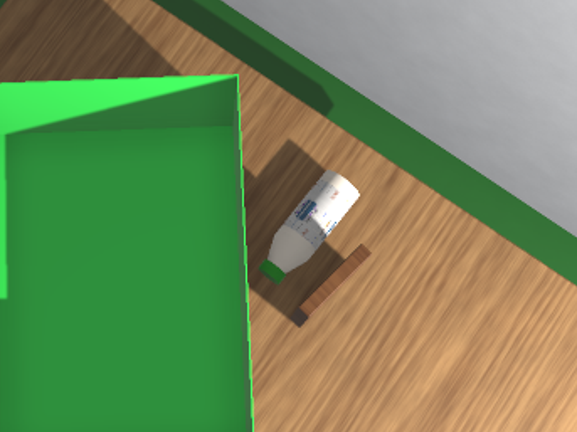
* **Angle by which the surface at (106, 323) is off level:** 0°
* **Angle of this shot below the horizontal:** 78°
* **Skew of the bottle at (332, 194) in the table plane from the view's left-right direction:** 52°
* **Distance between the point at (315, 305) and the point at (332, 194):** 152 mm
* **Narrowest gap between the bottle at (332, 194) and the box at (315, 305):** 31 mm
